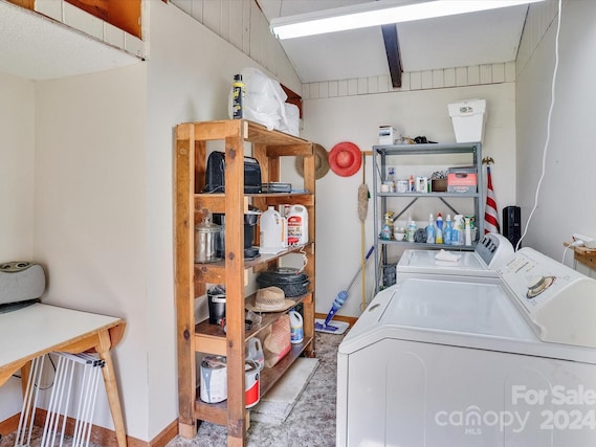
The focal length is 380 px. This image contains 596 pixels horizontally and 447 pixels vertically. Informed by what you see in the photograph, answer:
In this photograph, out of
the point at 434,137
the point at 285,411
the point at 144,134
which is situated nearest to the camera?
the point at 144,134

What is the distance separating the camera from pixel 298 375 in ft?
9.24

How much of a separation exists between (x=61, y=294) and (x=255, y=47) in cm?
227

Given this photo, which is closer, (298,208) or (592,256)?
(592,256)

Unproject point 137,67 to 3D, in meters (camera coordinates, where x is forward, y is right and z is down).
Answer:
(1.93, -0.82, -0.80)

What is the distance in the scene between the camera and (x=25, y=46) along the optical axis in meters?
1.70

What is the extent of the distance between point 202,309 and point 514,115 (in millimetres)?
3118

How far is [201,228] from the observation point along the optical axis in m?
2.16

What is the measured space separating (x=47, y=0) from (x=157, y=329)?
1.56 m

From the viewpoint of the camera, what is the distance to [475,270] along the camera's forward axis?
2099 mm

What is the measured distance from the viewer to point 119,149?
1984 mm

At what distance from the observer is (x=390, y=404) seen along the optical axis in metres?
1.31

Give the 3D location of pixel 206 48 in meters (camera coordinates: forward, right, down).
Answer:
(2.43, -0.58, -1.11)

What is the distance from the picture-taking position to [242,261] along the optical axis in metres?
2.01

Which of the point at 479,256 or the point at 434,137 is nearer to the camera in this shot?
the point at 479,256

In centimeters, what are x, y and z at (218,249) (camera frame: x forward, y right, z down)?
(226, -47, 16)

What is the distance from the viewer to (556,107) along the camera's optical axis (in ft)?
7.07

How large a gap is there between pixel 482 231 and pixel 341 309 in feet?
5.27

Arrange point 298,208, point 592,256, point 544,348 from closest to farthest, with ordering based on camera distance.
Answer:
1. point 544,348
2. point 592,256
3. point 298,208

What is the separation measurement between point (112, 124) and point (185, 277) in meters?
0.91

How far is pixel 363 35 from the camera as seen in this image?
10.9ft

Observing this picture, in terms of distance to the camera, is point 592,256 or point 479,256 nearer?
point 592,256

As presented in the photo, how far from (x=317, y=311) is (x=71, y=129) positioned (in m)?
2.90
